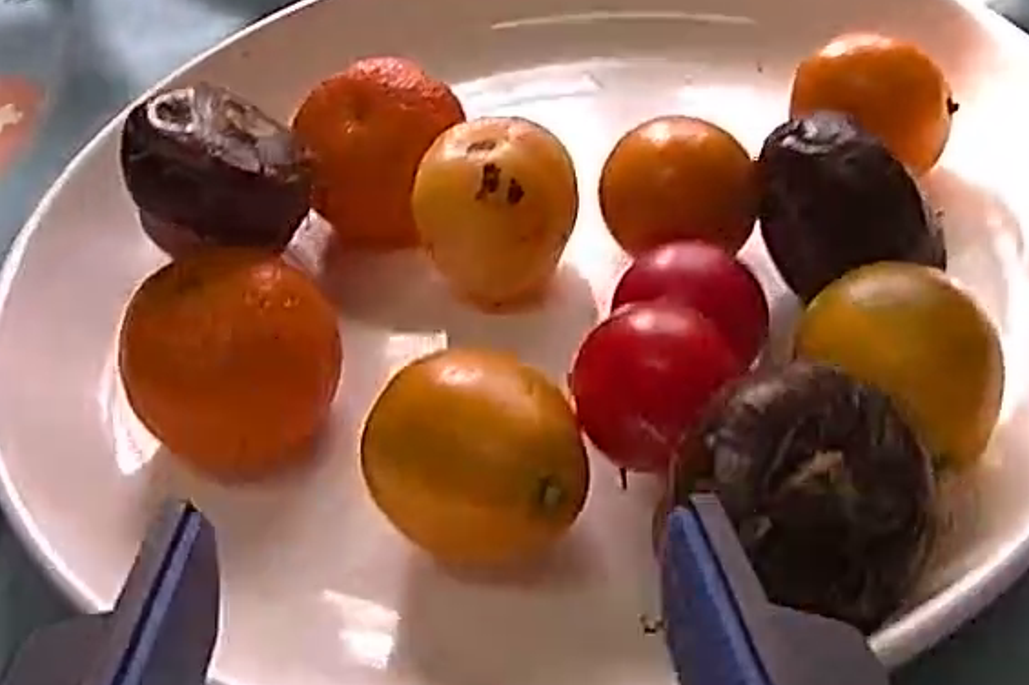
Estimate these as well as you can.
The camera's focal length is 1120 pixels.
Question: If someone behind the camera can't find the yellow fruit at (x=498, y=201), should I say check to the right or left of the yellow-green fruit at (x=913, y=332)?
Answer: left

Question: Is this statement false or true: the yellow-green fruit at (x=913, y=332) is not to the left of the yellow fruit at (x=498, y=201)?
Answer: true

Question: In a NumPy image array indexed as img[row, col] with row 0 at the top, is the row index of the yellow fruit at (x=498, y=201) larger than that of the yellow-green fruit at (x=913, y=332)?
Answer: no

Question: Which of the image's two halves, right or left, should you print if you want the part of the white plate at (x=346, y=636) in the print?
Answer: left

